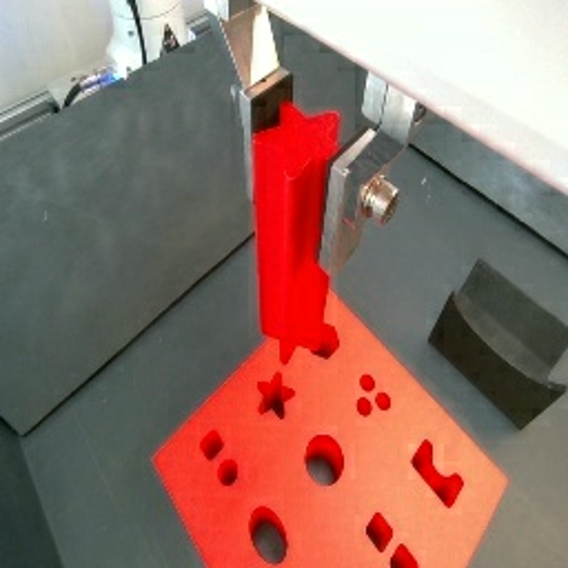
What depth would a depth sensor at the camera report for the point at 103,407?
39.3 cm
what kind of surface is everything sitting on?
a flat dark grey surface
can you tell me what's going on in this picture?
a metal gripper is holding a tall red star-shaped block above a red board with variously shaped holes cut into it.
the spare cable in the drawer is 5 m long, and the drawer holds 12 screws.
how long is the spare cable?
5 m
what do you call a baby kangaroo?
a joey
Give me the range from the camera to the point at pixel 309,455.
34.2 cm
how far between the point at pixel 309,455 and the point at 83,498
23.1 cm
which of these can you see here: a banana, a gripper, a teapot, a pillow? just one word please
gripper
